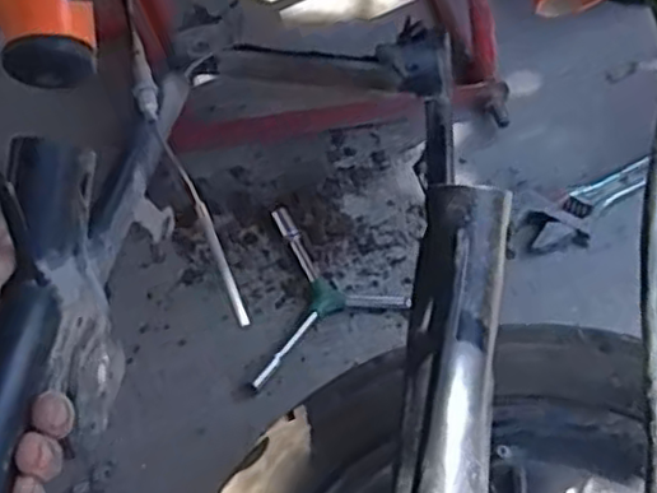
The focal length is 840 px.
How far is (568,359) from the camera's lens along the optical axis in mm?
473

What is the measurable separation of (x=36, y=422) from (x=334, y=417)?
0.619 feet

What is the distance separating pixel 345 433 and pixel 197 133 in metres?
0.394

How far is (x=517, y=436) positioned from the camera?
46.9cm

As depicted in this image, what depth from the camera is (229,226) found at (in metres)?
0.727

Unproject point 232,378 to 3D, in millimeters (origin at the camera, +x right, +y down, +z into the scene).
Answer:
(-73, 100, 634)

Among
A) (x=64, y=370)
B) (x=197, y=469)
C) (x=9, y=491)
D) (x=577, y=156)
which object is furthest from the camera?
(x=577, y=156)

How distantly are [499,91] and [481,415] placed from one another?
20.17 inches

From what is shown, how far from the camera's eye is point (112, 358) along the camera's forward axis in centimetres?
47.0

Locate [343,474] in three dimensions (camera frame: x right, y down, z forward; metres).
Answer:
(0.008, 0.127, 0.467)

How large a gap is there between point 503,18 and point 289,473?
617mm

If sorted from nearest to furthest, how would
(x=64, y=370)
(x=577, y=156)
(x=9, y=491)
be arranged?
(x=9, y=491) < (x=64, y=370) < (x=577, y=156)

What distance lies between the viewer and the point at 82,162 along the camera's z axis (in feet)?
1.265

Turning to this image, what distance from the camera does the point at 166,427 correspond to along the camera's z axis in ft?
2.006

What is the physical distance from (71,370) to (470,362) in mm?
202

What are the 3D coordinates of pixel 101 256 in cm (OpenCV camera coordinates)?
(-12.1, 0.6, 44.9)

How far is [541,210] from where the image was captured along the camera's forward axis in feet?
2.345

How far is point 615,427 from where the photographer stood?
457mm

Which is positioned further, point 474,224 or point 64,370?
point 64,370

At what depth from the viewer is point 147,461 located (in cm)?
59.7

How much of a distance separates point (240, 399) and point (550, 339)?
0.247 meters

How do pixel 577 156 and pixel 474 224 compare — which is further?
pixel 577 156
